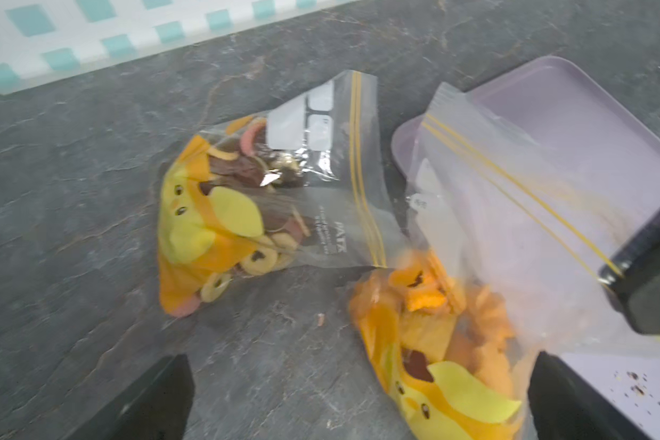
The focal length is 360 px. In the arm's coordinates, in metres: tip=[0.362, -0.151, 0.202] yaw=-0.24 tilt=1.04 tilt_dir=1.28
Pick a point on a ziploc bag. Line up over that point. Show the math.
Ziploc bag: pixel (273, 186)
Going straight down, the gripper lands at: (335, 405)
Offset right in the picture: about -0.053 m
Offset up in the picture: about 0.130 m
Picture right, in the arm's axes = (cos(yaw), sin(yaw)) = (cos(-0.24), sin(-0.24)) = (0.971, -0.238)
Picture up, in the arm's axes = (-sin(yaw), cos(yaw)) = (0.238, 0.971)
Move = offset right * picture right + offset up * picture up = -0.053 * (0.971, -0.238) + 0.130 * (0.238, 0.971) = (-0.021, 0.139) m
Target = tip + move = (0.362, -0.151) + (-0.021, 0.139) = (0.341, -0.012) m
Distance to move = sqrt((-0.021)^2 + 0.139^2) = 0.141 m
Lined up before the move (within 0.02 m)? 0.141 >= 0.02, so no
